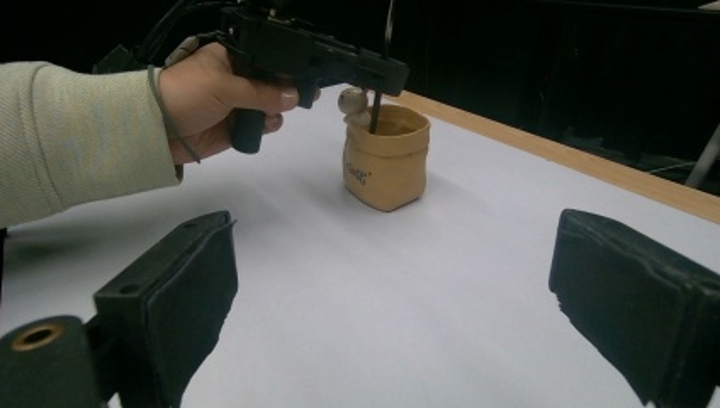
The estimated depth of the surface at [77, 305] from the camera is 25.7 centimeters.
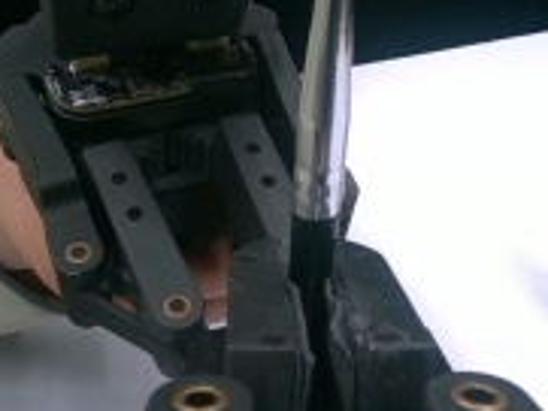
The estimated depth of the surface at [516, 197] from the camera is 35.9 centimeters.
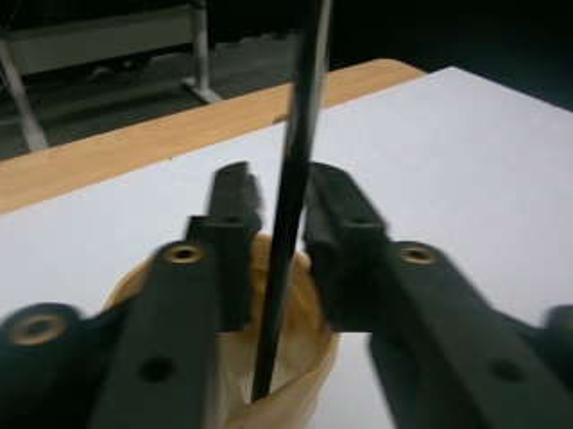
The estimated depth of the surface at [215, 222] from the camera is 8.5 centimeters.
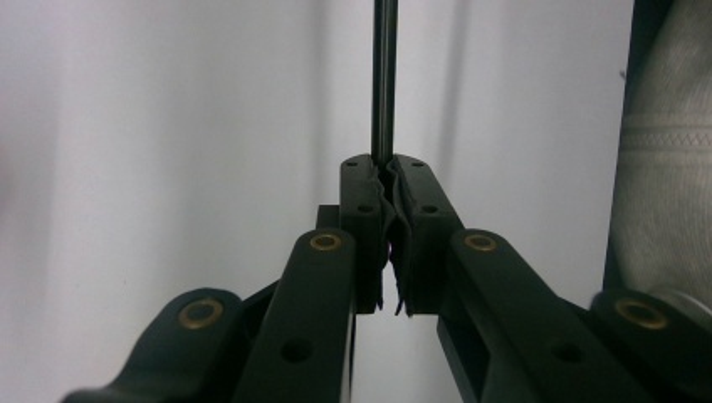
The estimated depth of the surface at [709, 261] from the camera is 20.3 centimeters.
